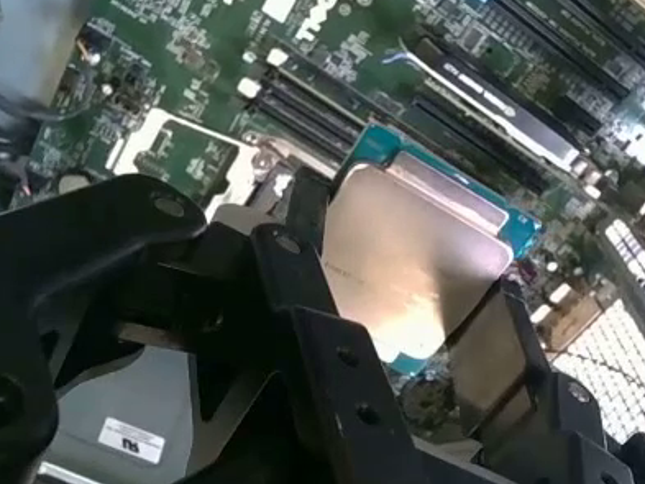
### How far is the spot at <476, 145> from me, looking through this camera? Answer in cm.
The camera is 34.4 centimeters from the spot at <476, 145>.

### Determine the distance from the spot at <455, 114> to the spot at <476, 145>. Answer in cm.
Estimated: 2.0 centimeters.

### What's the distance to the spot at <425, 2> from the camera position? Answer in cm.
The camera is 31.9 centimeters from the spot at <425, 2>.

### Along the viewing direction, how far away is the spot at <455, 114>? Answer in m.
The camera is 0.342 meters from the spot at <455, 114>.

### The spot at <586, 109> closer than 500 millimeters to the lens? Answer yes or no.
yes

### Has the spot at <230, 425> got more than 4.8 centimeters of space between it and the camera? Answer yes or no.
yes

